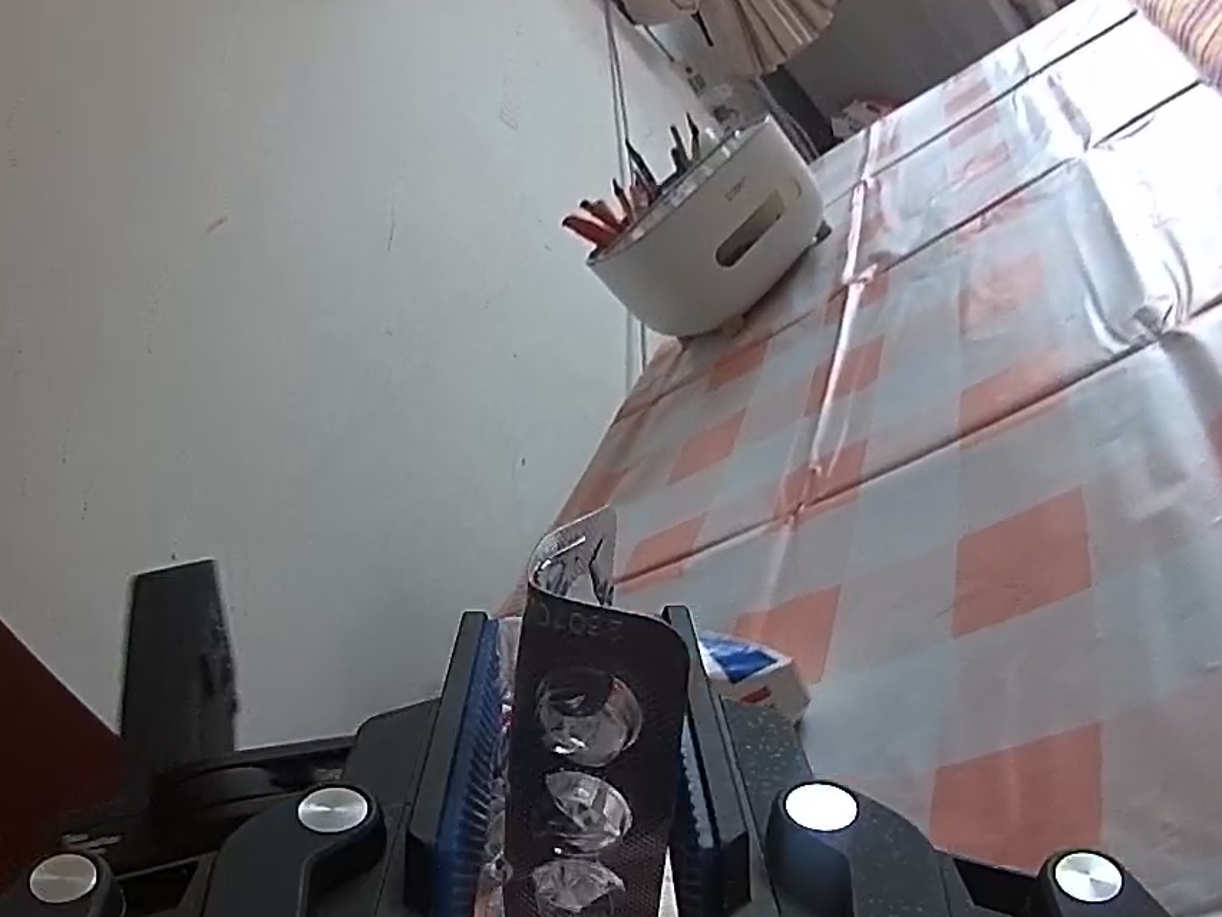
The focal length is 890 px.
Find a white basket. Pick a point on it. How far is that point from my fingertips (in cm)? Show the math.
Where the fingertips would meet: at (576, 670), depth: about 12.9 cm
White basket: at (725, 228), depth: about 71.1 cm
Forward = object depth - fingertip depth = 71.1 - 12.9 = 58.2 cm
Right of the fingertips: about 12.8 cm
Down from the fingertips: about -20.0 cm
Straight-line distance = sqrt(forward^2 + right^2 + down^2) = sqrt(58.2^2 + 12.8^2 + (-20.0)^2) = 62.9 cm
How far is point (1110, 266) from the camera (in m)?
0.384
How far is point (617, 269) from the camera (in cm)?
75.1
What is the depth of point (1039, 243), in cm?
45.9
